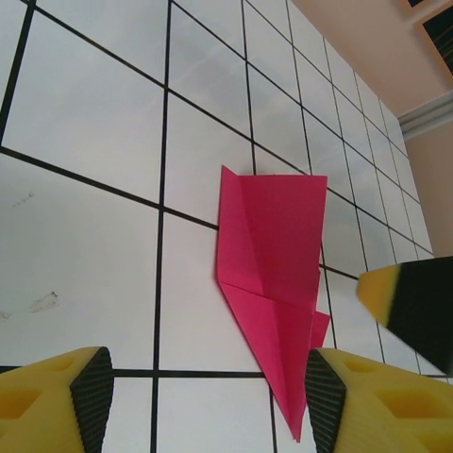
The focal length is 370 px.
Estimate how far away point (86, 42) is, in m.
0.24
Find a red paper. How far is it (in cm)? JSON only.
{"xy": [272, 214], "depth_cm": 28.1}
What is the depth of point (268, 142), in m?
0.36
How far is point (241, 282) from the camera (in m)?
0.27
